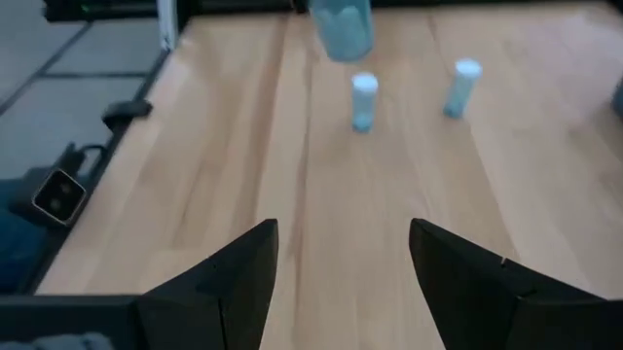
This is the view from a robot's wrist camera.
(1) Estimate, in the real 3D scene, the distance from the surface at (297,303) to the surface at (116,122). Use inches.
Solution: ~13 inches.
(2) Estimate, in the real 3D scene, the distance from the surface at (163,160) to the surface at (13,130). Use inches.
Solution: ~76 inches.
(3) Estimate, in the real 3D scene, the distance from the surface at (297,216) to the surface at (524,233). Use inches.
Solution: ~8 inches.
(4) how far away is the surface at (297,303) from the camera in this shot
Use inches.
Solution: ~10 inches.
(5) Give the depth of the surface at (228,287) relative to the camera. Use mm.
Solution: ~62 millimetres.
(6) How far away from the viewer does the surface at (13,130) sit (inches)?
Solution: ~66 inches.
